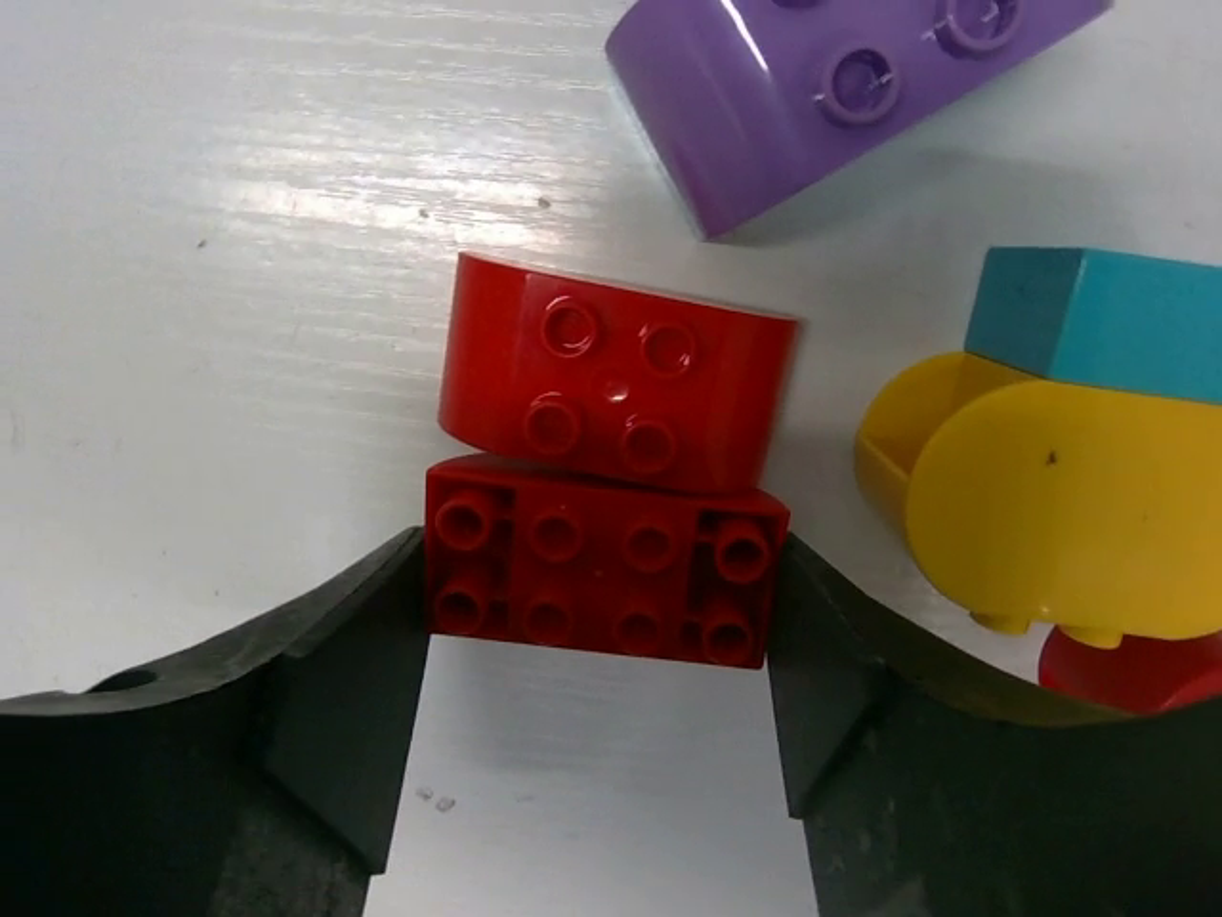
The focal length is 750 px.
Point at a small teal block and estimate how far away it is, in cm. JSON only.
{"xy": [1083, 316], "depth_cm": 10.7}
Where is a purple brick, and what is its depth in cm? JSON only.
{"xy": [757, 96], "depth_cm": 9.4}
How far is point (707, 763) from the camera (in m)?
0.163
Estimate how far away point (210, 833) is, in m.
0.068
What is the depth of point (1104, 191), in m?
0.130
